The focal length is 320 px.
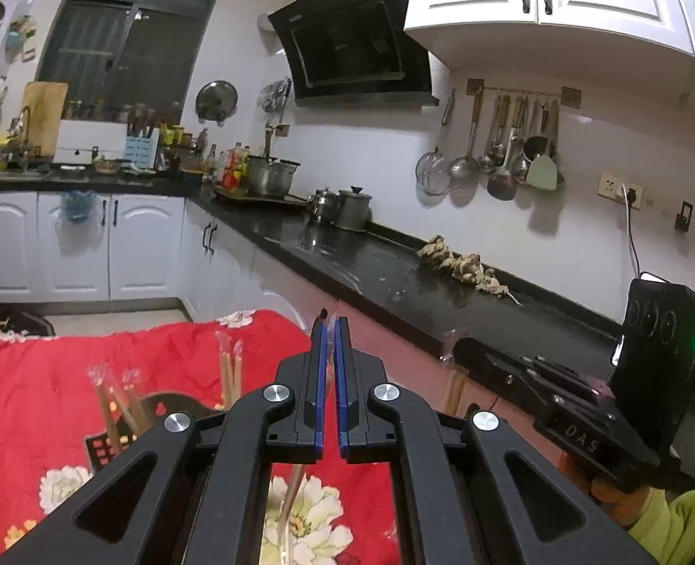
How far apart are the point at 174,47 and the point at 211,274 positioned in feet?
5.51

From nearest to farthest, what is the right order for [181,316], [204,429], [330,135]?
[204,429]
[330,135]
[181,316]

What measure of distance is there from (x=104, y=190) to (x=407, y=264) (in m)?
1.39

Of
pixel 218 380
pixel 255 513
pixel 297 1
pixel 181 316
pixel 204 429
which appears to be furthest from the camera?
pixel 181 316

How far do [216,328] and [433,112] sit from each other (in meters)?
1.05

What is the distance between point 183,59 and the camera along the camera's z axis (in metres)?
1.53

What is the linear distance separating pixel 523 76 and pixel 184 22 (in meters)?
2.14

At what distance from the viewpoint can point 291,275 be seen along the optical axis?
0.81m

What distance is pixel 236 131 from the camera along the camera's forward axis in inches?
76.41

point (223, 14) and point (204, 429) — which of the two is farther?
point (223, 14)

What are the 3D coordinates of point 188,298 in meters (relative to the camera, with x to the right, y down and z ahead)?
(-0.817, 0.097, 1.491)

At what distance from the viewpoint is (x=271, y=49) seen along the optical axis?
181.9cm

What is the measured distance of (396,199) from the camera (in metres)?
1.22

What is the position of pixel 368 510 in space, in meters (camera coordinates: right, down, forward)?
(0.033, 0.295, 0.329)

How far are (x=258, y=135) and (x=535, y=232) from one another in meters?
1.83

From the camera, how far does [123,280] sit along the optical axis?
1372 millimetres

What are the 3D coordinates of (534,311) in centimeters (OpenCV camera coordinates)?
(51.3, 8.9, 75.4)

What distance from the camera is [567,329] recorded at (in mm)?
675

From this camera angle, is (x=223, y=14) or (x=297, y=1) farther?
(x=223, y=14)

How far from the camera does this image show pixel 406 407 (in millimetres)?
73

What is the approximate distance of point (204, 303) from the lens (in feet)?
4.30

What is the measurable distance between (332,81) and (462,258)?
1027mm

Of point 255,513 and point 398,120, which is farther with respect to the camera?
point 398,120
